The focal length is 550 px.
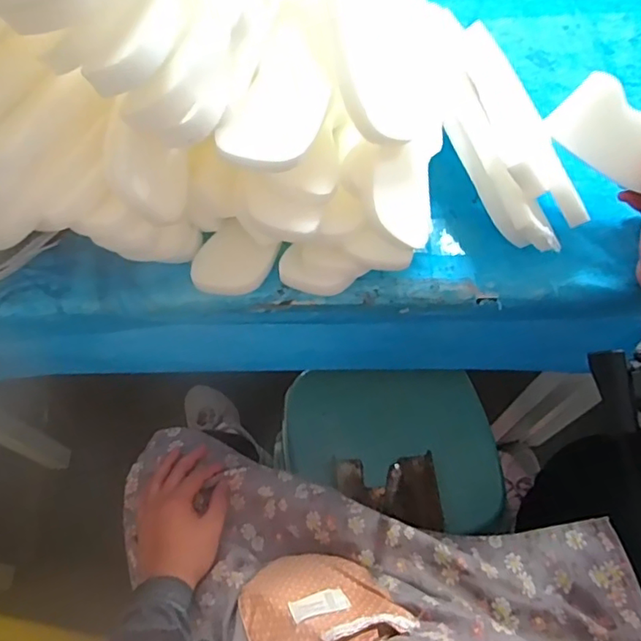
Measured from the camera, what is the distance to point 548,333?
2.127 ft

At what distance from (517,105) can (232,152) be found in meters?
0.328

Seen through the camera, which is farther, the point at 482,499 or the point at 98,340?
the point at 482,499

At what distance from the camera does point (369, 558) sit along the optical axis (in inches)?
24.01

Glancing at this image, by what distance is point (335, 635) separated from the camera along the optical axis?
19.30 inches

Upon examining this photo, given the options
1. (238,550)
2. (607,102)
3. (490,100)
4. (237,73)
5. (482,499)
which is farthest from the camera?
(482,499)

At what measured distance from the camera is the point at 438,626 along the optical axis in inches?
19.51

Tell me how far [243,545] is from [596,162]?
0.533 metres

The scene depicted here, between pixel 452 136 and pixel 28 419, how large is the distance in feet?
3.537

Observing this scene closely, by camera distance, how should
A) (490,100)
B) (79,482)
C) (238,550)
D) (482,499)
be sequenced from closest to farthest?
1. (490,100)
2. (238,550)
3. (482,499)
4. (79,482)

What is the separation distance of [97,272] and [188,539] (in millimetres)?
293

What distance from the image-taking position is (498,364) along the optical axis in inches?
29.11

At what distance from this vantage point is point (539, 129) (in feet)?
1.681

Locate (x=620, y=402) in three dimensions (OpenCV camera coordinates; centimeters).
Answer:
(25.9, 6.8, 48.5)

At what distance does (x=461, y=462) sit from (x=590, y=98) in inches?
20.25

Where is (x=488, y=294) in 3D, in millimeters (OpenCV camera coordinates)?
(163, -27, 537)

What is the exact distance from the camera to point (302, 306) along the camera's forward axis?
542 mm

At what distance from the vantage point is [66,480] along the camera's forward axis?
1.255m

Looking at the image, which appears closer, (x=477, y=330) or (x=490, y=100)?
(x=490, y=100)

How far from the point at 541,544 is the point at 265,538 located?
30.9 cm

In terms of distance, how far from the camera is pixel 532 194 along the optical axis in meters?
0.481

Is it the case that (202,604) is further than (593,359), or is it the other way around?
(202,604)

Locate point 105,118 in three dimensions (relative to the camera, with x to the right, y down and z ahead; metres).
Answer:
(-0.161, -0.152, 0.401)
